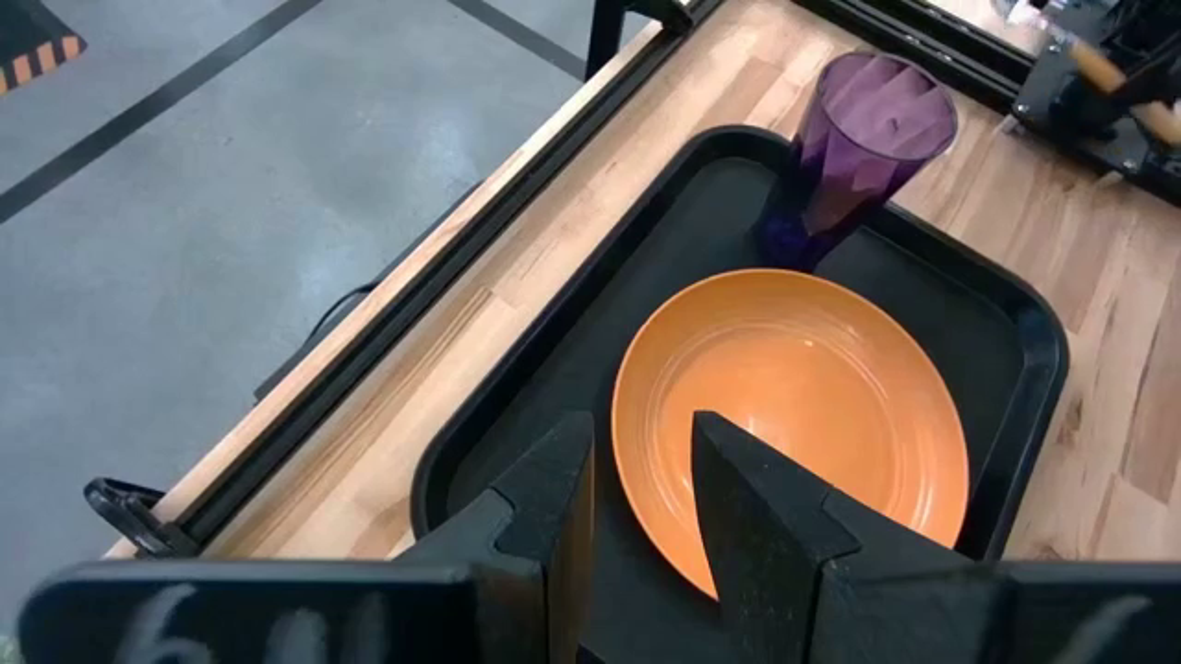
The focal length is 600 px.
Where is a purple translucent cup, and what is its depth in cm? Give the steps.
Position in the image: (879, 126)
Opposite edges: (804, 118), (882, 204)
Size in the image = sqrt((882 - 804)^2 + (204 - 118)^2) = 116 px
Actual size ≈ 8.0 cm
Distance = focal length * actual size / size in the image = 600 * 8.0 / 116 = 41.4 cm
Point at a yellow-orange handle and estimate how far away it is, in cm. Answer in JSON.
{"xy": [1093, 71], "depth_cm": 54.8}
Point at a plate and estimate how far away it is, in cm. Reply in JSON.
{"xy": [768, 349], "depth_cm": 46.7}
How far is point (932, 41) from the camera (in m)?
0.62
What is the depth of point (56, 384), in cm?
124.1
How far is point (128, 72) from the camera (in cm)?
157.8
